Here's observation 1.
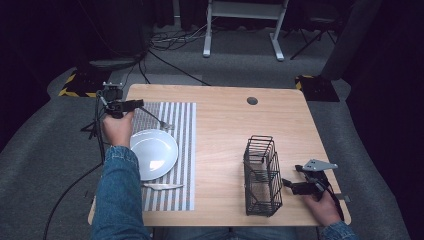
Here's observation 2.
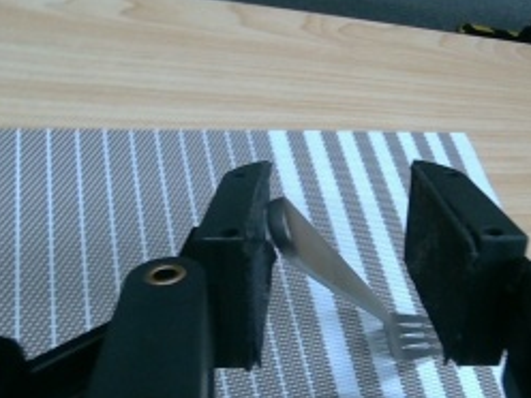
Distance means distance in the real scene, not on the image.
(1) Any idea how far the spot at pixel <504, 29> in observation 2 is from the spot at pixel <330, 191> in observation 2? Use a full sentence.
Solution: The distance separating the spot at pixel <504, 29> in observation 2 and the spot at pixel <330, 191> in observation 2 is roughly 1.827 m.
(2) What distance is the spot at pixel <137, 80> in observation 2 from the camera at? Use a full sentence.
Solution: The camera is separated from the spot at pixel <137, 80> in observation 2 by 0.273 m.
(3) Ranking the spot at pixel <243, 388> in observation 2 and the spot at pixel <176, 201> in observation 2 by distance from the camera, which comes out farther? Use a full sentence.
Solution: Of the spot at pixel <243, 388> in observation 2 and the spot at pixel <176, 201> in observation 2, the more distant from the viewpoint is the spot at pixel <176, 201> in observation 2.
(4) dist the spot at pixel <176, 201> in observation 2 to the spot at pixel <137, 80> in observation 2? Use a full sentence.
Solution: Measured in 3D, the distance from the spot at pixel <176, 201> in observation 2 to the spot at pixel <137, 80> in observation 2 is 0.081 m.
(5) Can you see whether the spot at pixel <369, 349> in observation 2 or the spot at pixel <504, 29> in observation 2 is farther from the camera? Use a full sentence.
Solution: Depth comparison of the spot at pixel <369, 349> in observation 2 and the spot at pixel <504, 29> in observation 2: the farther is the spot at pixel <504, 29> in observation 2.
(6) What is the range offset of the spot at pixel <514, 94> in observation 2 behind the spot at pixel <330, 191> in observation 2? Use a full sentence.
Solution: The depth of the spot at pixel <514, 94> in observation 2 minus the depth of the spot at pixel <330, 191> in observation 2 comes out to 0.102 m.
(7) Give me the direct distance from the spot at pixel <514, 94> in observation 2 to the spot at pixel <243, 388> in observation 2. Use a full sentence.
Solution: The actual distance between the spot at pixel <514, 94> in observation 2 and the spot at pixel <243, 388> in observation 2 is close to 0.321 m.
